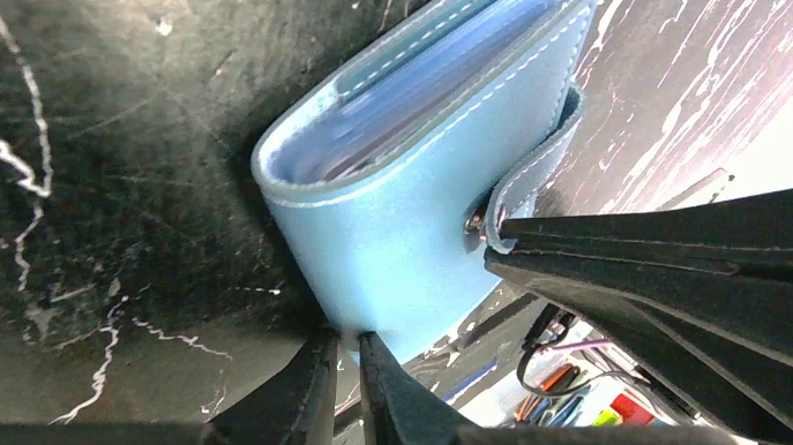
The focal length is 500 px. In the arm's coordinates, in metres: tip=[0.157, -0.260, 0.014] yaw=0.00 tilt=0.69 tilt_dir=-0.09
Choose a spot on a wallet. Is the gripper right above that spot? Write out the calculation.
Wallet: at (411, 156)
Spot straight below the gripper: (345, 336)
Offset right in the picture ≈ 0.003 m
Offset up in the picture ≈ 0.076 m
Picture right, in the arm's axes = (cos(yaw), sin(yaw)) = (cos(0.00), sin(0.00)) = (1.000, 0.000)
Picture up, in the arm's axes = (-sin(yaw), cos(yaw)) = (0.000, 1.000)
Move = offset right × picture right + offset up × picture up = 0.003 × (1.000, 0.000) + 0.076 × (0.000, 1.000) = (0.003, 0.076) m
New position = tip + move = (0.157, -0.260) + (0.003, 0.076) = (0.160, -0.184) m
Distance to move = √(0.003² + 0.076²) = 0.076 m
Lined up (within 0.02 m)? 0.076 ≥ 0.02, so no
